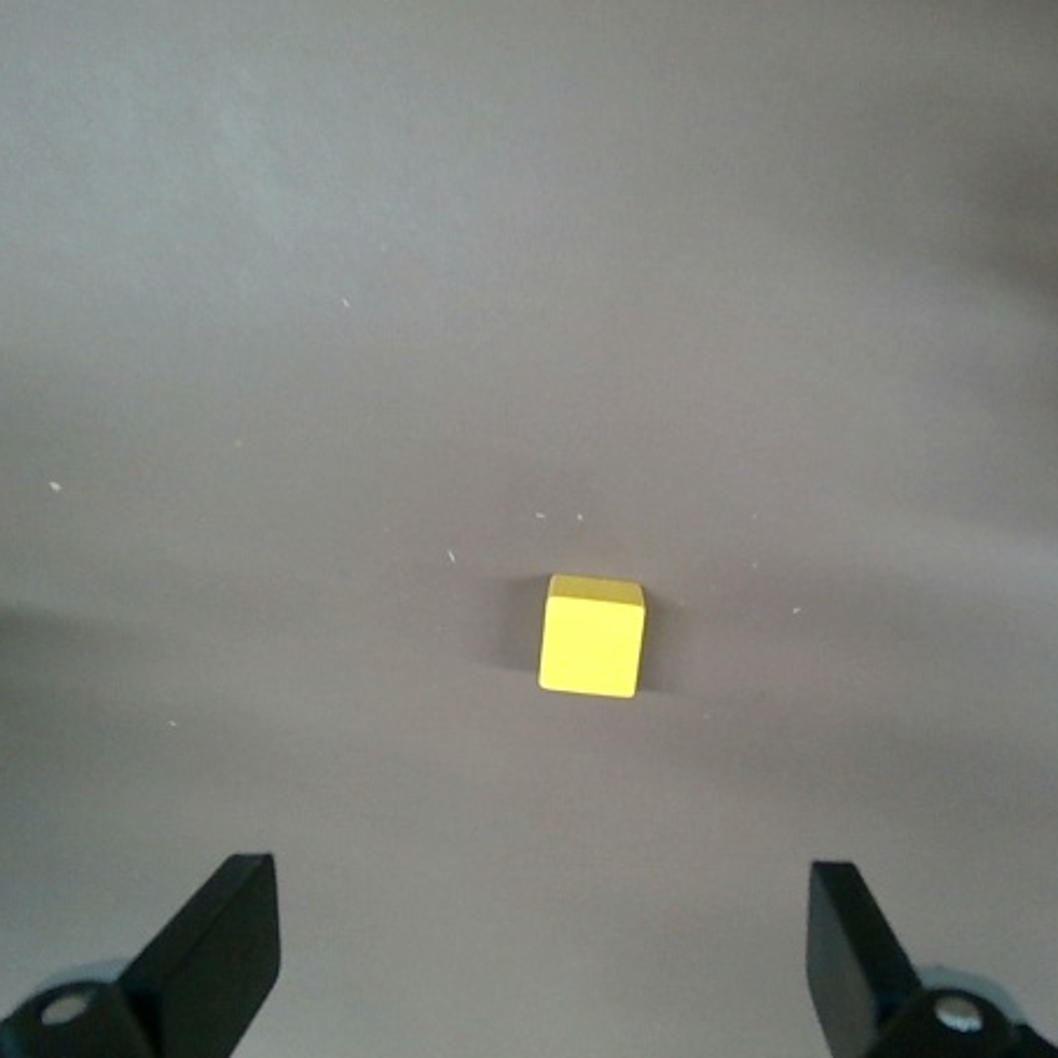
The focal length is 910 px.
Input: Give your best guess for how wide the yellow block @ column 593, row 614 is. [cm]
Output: About 4.8 centimeters.
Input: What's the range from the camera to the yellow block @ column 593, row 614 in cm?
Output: Somewhere near 45.6 centimeters.
